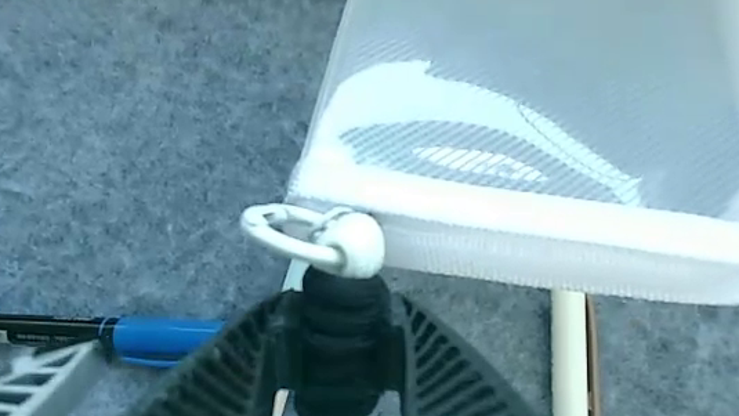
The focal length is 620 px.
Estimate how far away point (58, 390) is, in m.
0.12
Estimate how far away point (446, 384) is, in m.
0.10
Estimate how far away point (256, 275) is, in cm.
22.4
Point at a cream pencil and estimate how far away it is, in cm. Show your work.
Position in the image: (569, 379)
Opposite edges: (551, 383), (597, 383)
Size in pixels = 597 - 551 = 46 px
Actual size ≈ 1.5 cm
Distance = focal length * actual size / size in pixels = 620 * 1.5 / 46 = 20.2 cm
